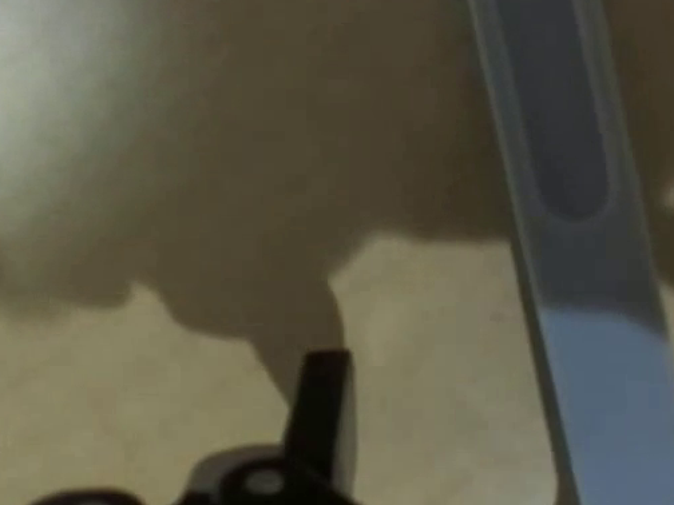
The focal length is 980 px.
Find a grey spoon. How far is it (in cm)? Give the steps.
Location: (601, 344)
Edges: (519, 280), (650, 251)
Size in the image = √((650 - 519)² + (280 - 251)²) = 134 px
Physical size ≈ 2.1 cm
Depth = focal length × physical size / size in the image = 980 × 2.1 / 134 = 15.4 cm
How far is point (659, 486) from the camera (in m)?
0.162
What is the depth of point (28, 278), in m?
0.165
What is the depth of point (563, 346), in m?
0.159
